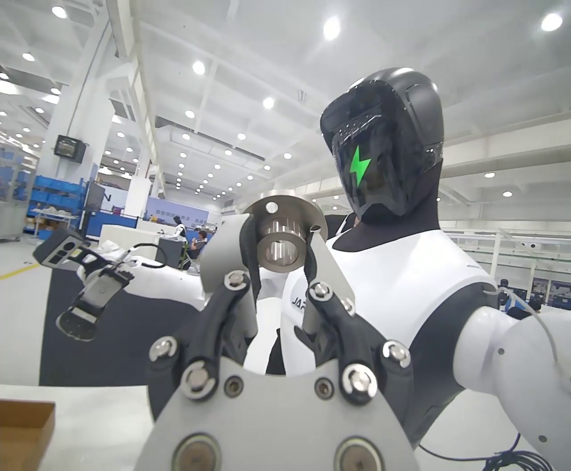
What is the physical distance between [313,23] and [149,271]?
4531 mm

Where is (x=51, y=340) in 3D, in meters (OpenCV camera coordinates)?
(-1.112, 0.500, 0.947)

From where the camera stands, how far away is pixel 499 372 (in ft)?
0.57

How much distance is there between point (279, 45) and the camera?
3.68 m

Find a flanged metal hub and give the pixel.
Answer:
(282, 238)

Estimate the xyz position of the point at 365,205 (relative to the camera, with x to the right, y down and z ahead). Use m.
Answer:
(0.152, -0.058, 0.371)

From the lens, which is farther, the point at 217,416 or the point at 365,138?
the point at 365,138

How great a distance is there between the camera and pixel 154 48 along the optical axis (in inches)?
166.02

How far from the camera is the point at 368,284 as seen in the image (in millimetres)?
261

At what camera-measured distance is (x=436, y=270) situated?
249 millimetres

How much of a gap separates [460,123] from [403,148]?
5.44 meters

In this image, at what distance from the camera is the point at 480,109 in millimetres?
3515

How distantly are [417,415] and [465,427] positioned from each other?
4.242 ft

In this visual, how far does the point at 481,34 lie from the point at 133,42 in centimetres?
610.2

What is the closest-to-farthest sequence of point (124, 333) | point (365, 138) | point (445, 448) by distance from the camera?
point (365, 138) < point (445, 448) < point (124, 333)

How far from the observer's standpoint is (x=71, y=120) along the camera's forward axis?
13.010ft

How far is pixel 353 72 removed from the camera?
12.624ft
